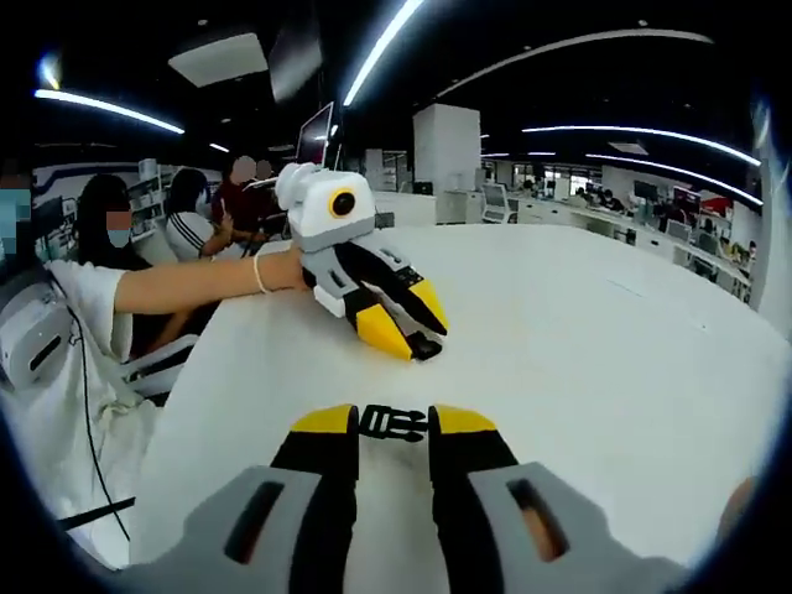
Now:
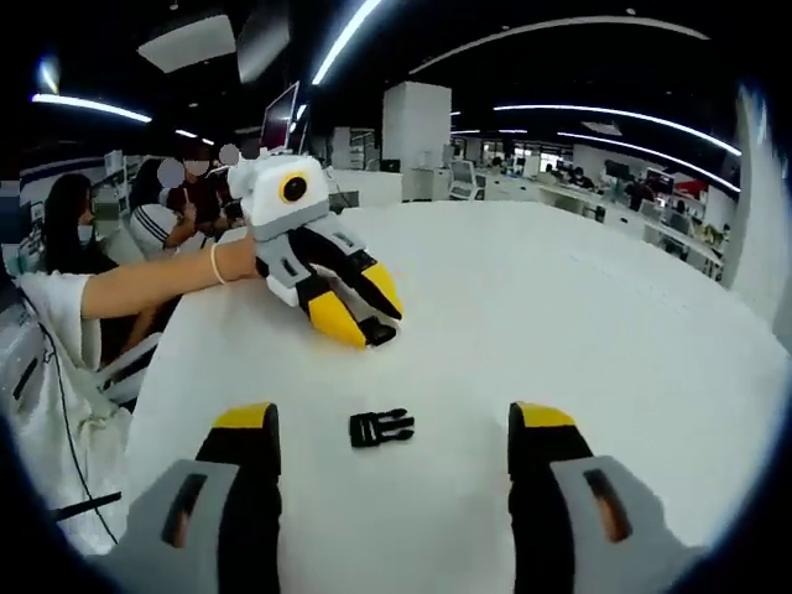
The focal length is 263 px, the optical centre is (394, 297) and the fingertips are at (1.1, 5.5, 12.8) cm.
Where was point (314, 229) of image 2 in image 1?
[361, 244]
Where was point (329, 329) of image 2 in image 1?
[376, 342]
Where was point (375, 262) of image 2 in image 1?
[422, 279]
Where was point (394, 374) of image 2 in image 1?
[439, 388]
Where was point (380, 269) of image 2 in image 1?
[426, 285]
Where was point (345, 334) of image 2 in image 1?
[393, 347]
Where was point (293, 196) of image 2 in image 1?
[342, 210]
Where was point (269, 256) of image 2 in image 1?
[316, 267]
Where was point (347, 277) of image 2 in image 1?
[392, 293]
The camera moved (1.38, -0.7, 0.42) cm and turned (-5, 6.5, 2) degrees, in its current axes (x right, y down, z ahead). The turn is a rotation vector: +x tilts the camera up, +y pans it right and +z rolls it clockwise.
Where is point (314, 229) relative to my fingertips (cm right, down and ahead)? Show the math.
Same point in image 1: (361, 244)
Lens distortion: too large to triangulate
Depth ~ 23.4 cm
Right of the camera ~ -7.5 cm
Down from the camera ~ -6.4 cm
From the fingertips = (right, down, depth) - fingertips = (-7.5, -6.4, 23.4) - (1.1, 5.5, 12.8) = (-8.6, -11.9, 10.6) cm
Between the fingers? no
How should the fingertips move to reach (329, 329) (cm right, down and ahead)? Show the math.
Same point in image 1: (376, 342)
Lens distortion: too large to triangulate
Depth ~ 19.3 cm
Right of the camera ~ -4.9 cm
Down from the camera ~ 2.5 cm
From the fingertips = (right, down, depth) - fingertips = (-4.9, 2.5, 19.3) - (1.1, 5.5, 12.8) = (-6.0, -3.0, 6.5) cm
Between the fingers? no
